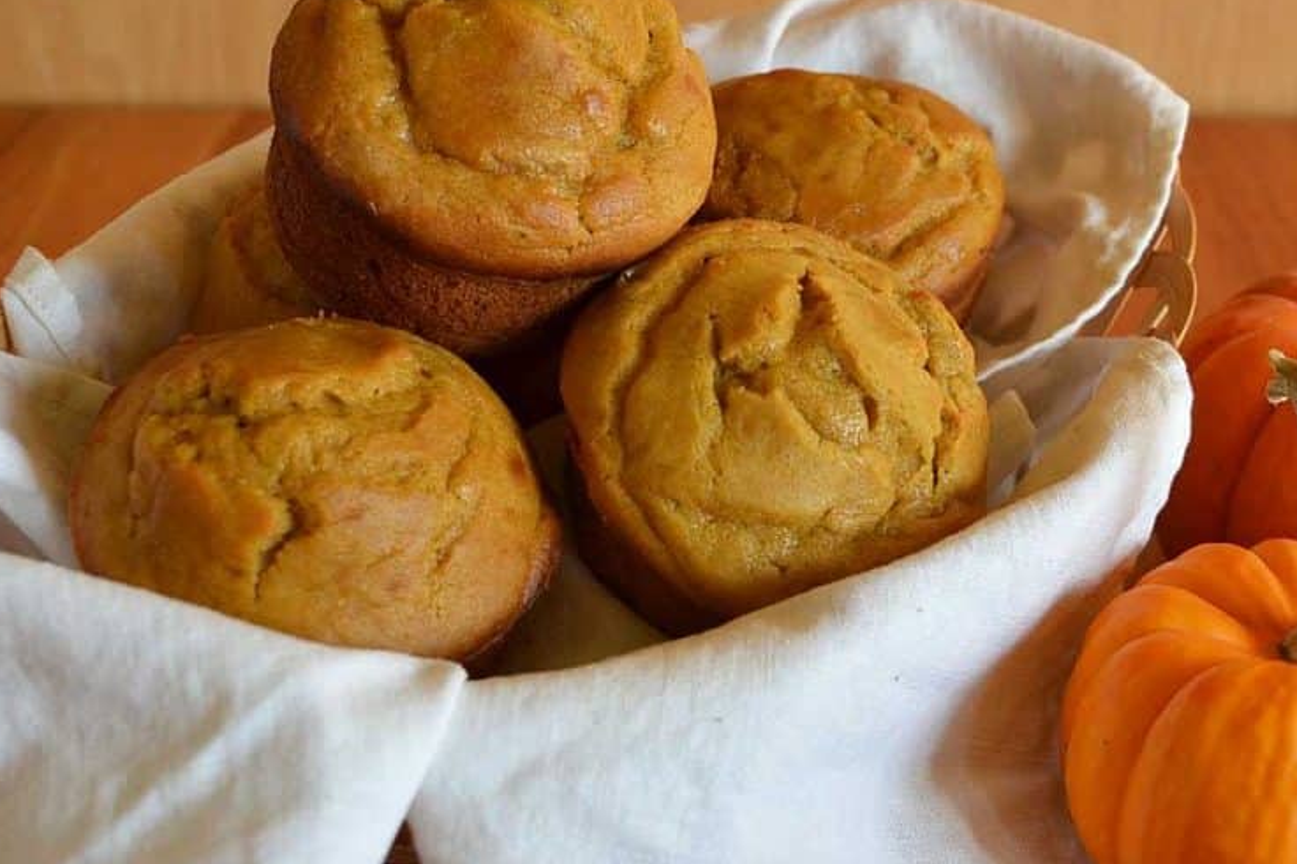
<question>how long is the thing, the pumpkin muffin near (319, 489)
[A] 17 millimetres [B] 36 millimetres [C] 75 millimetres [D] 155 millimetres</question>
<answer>C</answer>
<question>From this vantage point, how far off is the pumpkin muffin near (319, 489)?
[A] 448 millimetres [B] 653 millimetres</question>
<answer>A</answer>
